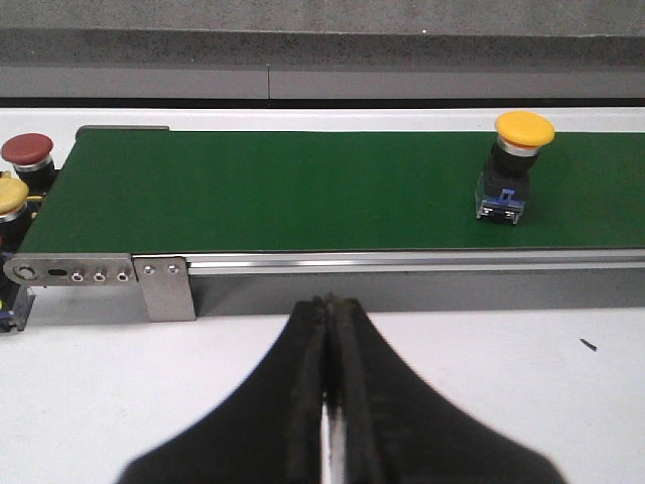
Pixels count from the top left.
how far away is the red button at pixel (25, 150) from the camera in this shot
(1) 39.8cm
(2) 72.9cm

1

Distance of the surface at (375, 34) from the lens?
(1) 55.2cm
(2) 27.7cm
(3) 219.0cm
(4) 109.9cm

1

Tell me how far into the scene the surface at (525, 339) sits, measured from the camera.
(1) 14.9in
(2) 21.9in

1

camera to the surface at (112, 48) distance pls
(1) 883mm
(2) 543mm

2

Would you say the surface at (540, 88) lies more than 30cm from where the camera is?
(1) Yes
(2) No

1

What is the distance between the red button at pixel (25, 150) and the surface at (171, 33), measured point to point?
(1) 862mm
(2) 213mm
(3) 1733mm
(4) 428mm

2

